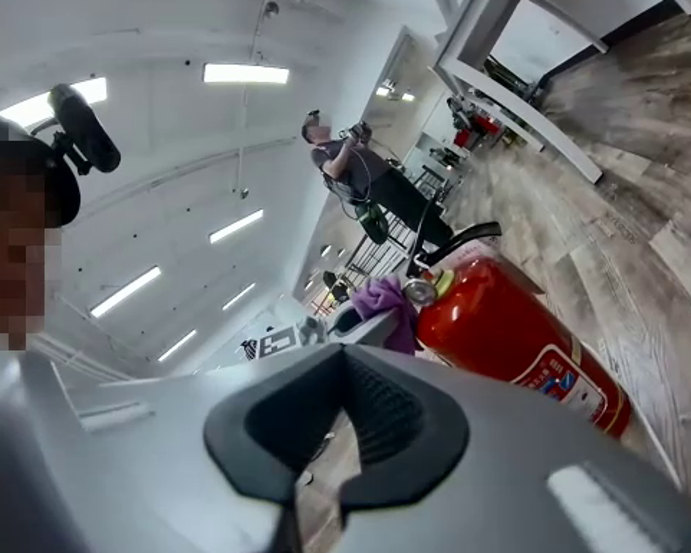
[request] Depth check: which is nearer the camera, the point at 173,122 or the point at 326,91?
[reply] The point at 173,122, by the look of it.
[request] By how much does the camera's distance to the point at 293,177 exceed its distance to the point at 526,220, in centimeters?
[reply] 372 centimetres behind.
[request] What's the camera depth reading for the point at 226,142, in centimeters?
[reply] 284 centimetres.
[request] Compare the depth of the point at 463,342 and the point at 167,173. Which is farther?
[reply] The point at 167,173 lies farther out.
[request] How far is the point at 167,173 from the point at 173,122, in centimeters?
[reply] Straight line: 73 centimetres.
